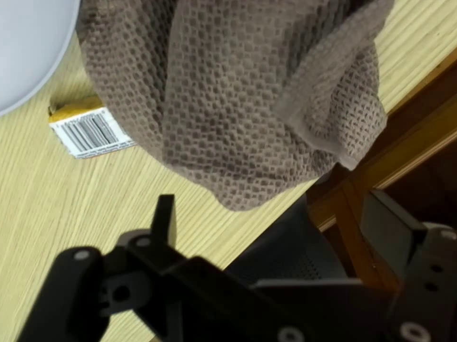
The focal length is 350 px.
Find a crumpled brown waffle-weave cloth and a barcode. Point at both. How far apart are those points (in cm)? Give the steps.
Crumpled brown waffle-weave cloth: pixel (230, 94), depth ≈ 16.7 cm
Barcode: pixel (91, 130), depth ≈ 23.6 cm
Offset across the image ≈ 9.0 cm
Depth offset = 23.6 - 16.7 = 6.9 cm
Distance = sqrt(offset across the image^2 + depth offset^2) = sqrt(9.0^2 + 6.9^2) = 11.3 cm
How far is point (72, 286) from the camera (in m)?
0.09
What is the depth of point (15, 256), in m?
0.39
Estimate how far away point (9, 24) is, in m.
0.21
